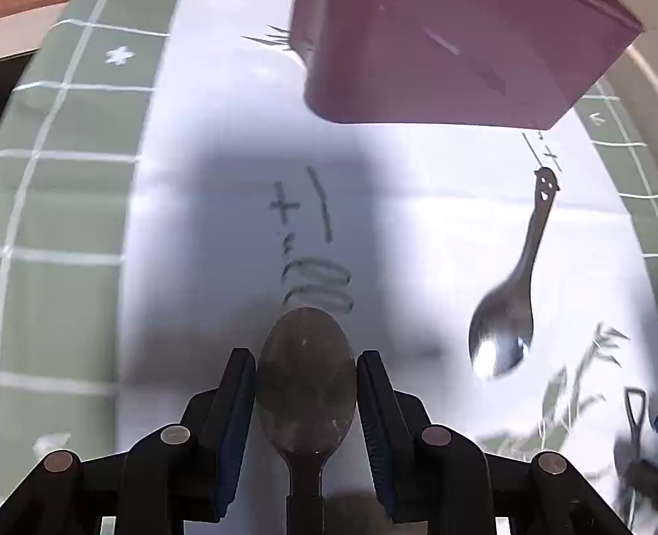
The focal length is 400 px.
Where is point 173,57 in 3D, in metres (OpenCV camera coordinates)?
(-0.084, -0.116, 0.183)

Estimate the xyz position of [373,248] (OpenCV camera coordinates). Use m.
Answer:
(0.019, -0.008, 0.163)

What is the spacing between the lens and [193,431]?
79 millimetres

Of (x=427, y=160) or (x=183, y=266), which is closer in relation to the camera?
(x=183, y=266)

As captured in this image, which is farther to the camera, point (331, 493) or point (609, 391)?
point (609, 391)

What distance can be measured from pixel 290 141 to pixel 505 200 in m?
0.12

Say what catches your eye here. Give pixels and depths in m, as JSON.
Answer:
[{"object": "purple utensil caddy", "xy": [437, 53], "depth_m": 0.151}, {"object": "green-checked mat", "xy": [44, 220], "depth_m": 0.127}, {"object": "silver smiley-handled spoon", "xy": [511, 315], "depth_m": 0.166}, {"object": "dark black-handled spoon", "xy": [306, 386], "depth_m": 0.126}]

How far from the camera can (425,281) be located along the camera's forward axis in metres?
0.16

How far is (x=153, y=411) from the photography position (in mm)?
119

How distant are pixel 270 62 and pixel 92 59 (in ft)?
0.33

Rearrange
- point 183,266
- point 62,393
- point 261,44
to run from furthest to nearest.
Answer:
point 261,44
point 183,266
point 62,393

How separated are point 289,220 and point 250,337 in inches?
1.99

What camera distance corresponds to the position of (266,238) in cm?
15.3

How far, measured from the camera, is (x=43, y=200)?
129 mm

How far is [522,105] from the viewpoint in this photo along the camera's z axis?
20.0cm

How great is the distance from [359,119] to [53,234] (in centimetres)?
15.0

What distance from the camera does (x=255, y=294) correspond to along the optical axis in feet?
0.47

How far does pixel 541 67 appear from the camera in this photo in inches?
6.58
